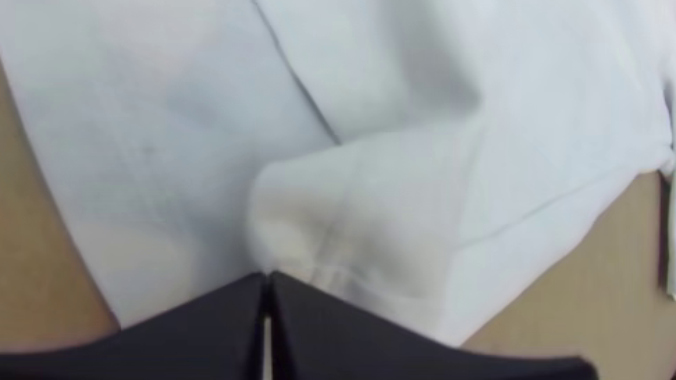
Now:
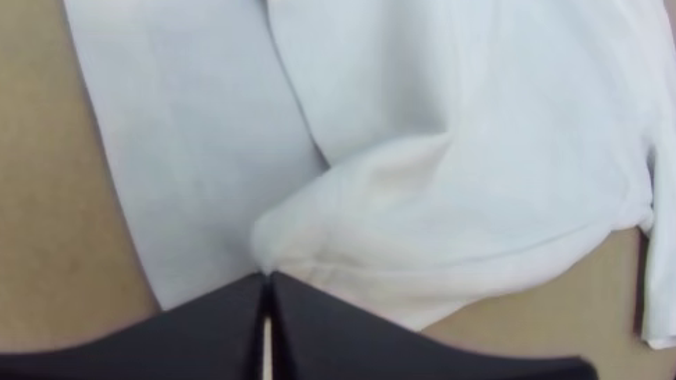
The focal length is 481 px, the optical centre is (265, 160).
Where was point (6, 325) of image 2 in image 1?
out of view
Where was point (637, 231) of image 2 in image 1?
[658, 176]
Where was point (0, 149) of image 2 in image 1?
out of view
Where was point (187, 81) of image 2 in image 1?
[121, 15]
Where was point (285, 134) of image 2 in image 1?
[256, 75]
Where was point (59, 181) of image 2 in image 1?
out of view
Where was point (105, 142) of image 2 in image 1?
[17, 104]
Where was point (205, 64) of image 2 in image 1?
out of view
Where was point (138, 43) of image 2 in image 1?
out of view
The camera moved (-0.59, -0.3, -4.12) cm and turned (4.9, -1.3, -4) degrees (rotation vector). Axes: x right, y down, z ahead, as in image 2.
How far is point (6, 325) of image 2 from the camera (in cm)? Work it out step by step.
Same point in image 1: out of view, so can't triangulate
Depth by eye: about 13.1 cm
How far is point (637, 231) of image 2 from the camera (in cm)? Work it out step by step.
Same point in image 1: (658, 176)
Lens distortion: too large to triangulate
Depth by eye: about 31.0 cm
